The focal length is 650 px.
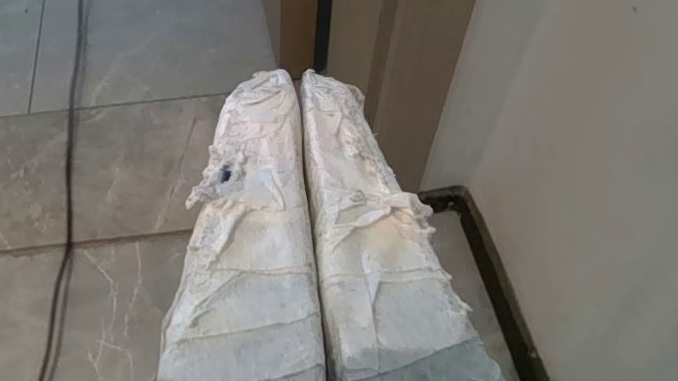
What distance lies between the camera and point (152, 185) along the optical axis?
0.905 meters

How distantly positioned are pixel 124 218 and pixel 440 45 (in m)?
0.482

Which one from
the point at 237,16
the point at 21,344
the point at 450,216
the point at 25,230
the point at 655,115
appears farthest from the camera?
the point at 237,16

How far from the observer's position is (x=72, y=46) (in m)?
1.051

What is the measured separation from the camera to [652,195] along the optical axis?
593 mm

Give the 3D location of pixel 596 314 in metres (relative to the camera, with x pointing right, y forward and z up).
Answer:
(0.250, 0.702, -0.121)

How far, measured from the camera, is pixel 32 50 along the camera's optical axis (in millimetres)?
1036

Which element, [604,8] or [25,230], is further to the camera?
[25,230]

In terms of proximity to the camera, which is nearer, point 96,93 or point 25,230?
point 25,230

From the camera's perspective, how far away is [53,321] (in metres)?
0.778

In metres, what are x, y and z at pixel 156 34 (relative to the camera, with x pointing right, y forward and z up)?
(-0.318, 1.086, 0.272)

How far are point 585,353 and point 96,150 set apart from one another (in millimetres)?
681

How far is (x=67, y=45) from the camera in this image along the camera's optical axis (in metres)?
1.050

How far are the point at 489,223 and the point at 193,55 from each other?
54.2cm

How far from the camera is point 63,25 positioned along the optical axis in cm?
107.9

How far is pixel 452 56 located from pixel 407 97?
0.069 m

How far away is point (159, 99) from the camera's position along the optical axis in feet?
3.279

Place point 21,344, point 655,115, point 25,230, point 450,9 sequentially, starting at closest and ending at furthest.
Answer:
1. point 655,115
2. point 450,9
3. point 21,344
4. point 25,230

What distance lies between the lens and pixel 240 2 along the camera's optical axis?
1154mm

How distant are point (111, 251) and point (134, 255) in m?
0.032

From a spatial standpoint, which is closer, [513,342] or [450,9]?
[450,9]

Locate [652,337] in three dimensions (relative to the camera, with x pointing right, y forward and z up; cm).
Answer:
(27.2, 63.2, -12.8)

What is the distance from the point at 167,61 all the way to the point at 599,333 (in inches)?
28.86
